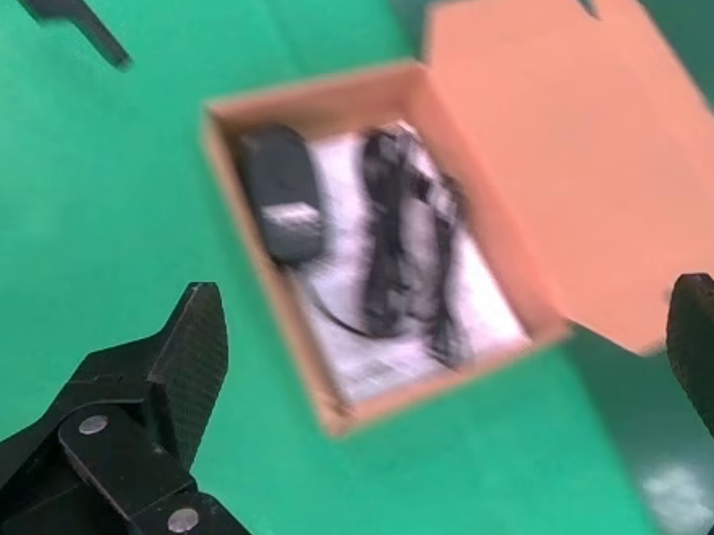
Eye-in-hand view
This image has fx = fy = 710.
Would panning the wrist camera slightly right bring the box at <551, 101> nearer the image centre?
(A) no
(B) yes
(B)
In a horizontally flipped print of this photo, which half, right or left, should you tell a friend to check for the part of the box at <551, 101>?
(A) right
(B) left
(B)
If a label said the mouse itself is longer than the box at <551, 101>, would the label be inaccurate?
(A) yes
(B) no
(A)
